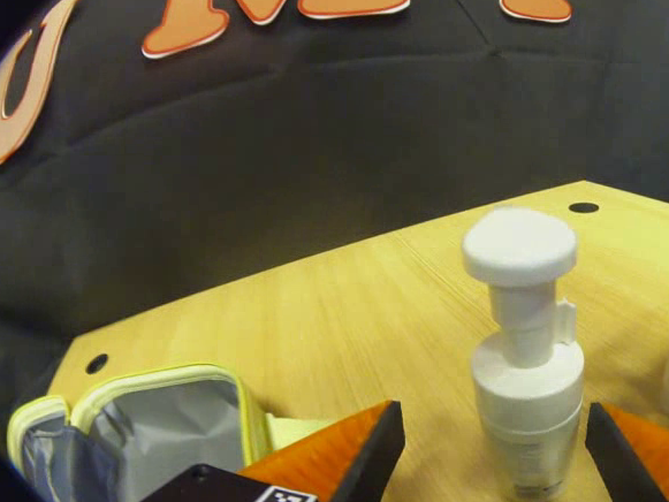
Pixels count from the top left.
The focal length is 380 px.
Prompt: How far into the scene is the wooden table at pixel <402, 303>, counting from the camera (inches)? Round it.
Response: 16

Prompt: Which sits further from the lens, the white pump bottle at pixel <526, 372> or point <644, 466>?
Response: white pump bottle at pixel <526, 372>

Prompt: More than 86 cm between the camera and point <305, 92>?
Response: no

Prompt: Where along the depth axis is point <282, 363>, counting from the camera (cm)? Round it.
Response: 38

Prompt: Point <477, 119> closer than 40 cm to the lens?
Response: no

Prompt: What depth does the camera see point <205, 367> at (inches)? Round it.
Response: 12

